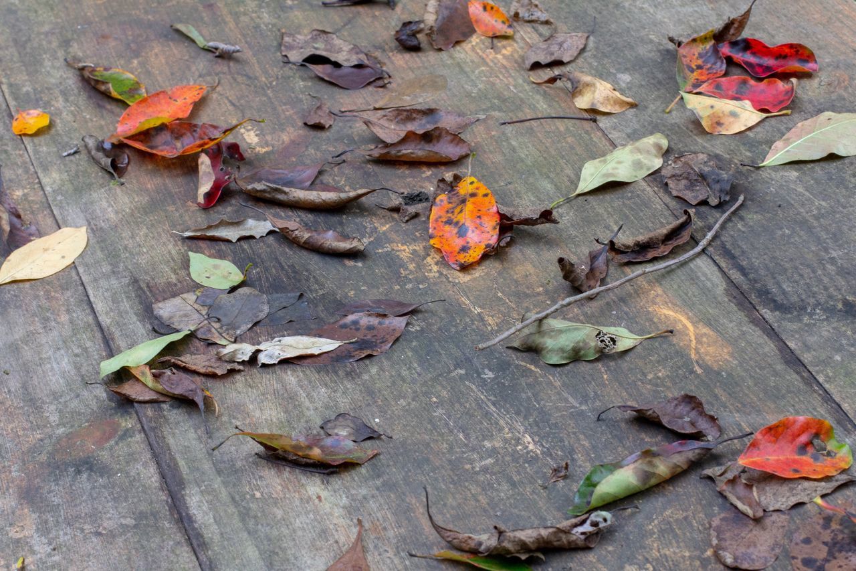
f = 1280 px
Q: Before I go further, how long is the brown leaf at <528, 537>? [inches] Just the number.
A: 3.3
Q: Please estimate the real-world length of the red and orange leaf at <180, 138>, taking its longest visible dimension. [inches] Just the number.
A: 3.6
Q: Who's closer to the camera, the red leaf at <770, 57> or the green leaf at <575, 341>?
A: green leaf
Q: How long is the small stick at <614, 284> from one end to the other? [inches] Just the number.
A: 6.7
